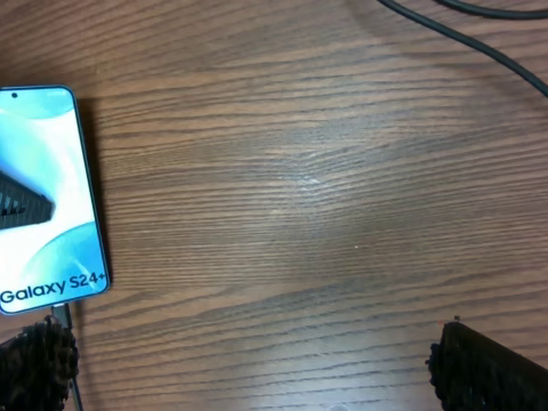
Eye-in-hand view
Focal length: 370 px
The phone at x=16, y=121, relative to the gripper: left side or right side?
=> Left
If the gripper moves 4 inches in the direction it points, is it still short of the phone, or not?
=> Yep
